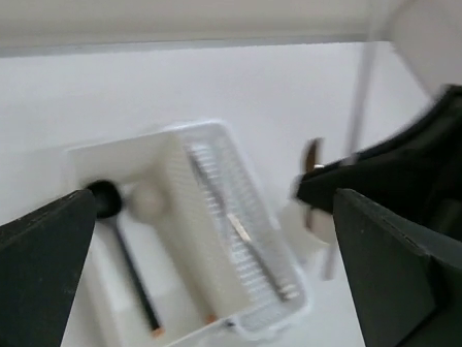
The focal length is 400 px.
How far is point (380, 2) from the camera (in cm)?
82.0
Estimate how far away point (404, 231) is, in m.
0.10
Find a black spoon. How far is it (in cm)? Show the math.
Pixel: (110, 202)
Edges: (100, 179), (154, 337)
Size in the image = √((154 - 100)² + (337 - 179)²) = 167 px
Real size ≈ 17.7 cm
Distance = focal length · real size / size in the image = 400 · 17.7 / 167 = 42.4 cm
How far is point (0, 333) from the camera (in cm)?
8.9
